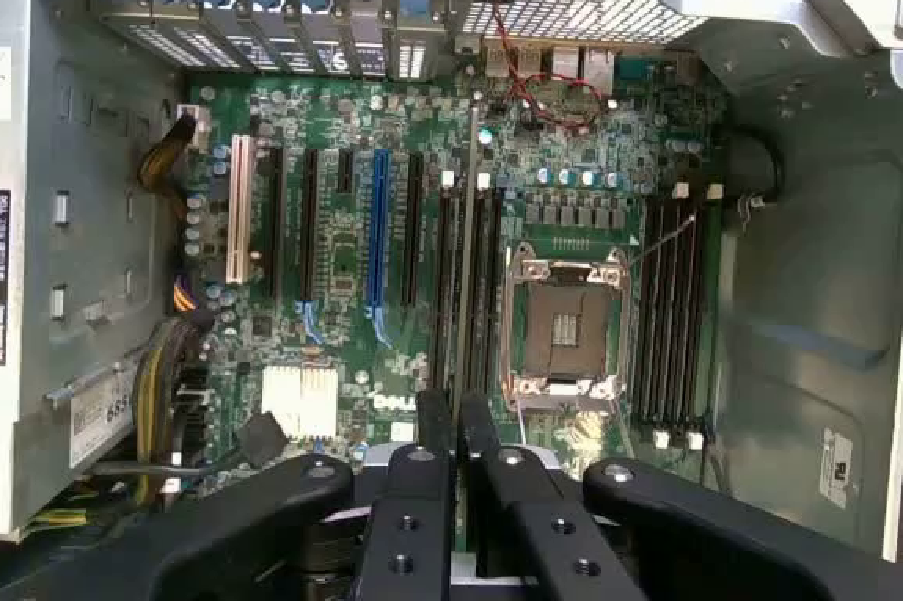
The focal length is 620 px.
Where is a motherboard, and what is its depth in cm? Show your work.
Location: (391, 240)
Opposite edges: (181, 260), (717, 264)
Size in the image = √((717 - 181)² + (264 - 260)²) = 536 px
True size ≈ 32.1 cm
Distance from the camera = focal length × true size / size in the image = 620 × 32.1 / 536 = 37.1 cm
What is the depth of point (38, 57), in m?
0.223
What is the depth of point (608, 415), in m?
0.374
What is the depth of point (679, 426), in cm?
37.2
